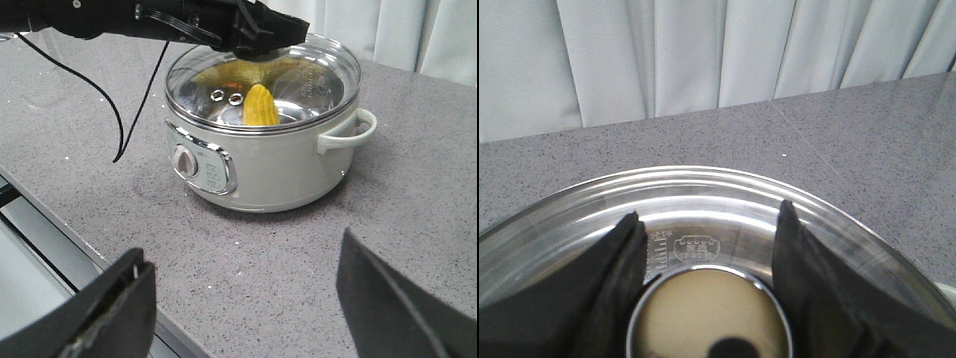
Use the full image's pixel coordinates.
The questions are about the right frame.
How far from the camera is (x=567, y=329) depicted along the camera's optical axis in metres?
0.064

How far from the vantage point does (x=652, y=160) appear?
1.419 feet

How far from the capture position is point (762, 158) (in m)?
0.454

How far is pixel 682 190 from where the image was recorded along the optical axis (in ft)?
0.690

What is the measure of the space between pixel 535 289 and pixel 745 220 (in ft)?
0.482

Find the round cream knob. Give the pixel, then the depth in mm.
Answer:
[709, 313], 93 mm

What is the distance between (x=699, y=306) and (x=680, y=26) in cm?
39.6

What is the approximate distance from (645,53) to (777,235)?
0.375 m

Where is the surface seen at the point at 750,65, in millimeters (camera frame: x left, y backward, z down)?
(-45, -508, -135)

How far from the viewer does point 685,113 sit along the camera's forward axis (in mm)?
516

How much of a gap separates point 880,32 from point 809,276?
0.569 m

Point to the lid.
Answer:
(702, 197)

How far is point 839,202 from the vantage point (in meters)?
0.406

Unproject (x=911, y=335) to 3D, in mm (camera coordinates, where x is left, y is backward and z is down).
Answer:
(-33, -64, 30)

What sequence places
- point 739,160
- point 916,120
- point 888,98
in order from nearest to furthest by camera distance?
1. point 739,160
2. point 916,120
3. point 888,98

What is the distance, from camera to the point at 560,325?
63 millimetres

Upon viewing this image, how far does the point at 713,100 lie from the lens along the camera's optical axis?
20.96 inches

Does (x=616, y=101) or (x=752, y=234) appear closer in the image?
(x=752, y=234)

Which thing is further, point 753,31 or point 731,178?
point 753,31
